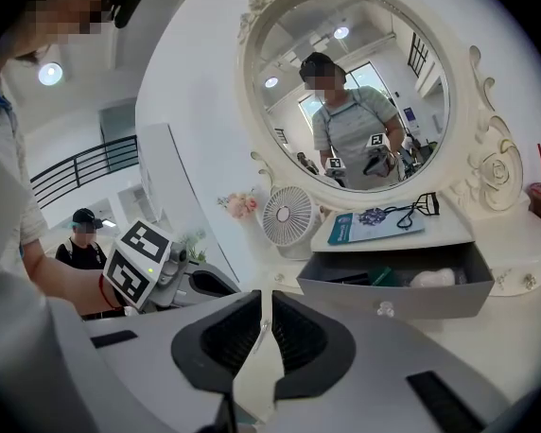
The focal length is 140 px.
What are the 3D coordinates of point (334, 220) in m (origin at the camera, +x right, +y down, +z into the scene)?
(0.139, 0.009, 0.298)

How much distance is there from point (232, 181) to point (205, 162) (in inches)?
9.81

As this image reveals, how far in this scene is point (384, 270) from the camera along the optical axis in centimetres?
17.4

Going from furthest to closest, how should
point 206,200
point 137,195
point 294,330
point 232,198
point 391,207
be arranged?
point 137,195, point 206,200, point 232,198, point 391,207, point 294,330

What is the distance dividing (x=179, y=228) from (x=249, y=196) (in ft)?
2.26

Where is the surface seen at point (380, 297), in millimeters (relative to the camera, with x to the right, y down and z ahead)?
(124, 89, 125)

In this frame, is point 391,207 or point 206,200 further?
point 206,200

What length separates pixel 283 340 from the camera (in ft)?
0.27

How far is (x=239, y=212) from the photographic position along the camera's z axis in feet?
1.64

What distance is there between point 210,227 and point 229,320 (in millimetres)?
1067

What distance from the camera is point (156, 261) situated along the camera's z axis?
13.1 cm

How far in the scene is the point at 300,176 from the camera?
37.9cm

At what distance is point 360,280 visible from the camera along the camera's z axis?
177mm

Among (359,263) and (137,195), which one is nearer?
(359,263)

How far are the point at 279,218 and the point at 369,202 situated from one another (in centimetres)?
20.7

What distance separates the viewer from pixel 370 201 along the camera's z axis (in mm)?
277

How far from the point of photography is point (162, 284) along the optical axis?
0.14 meters
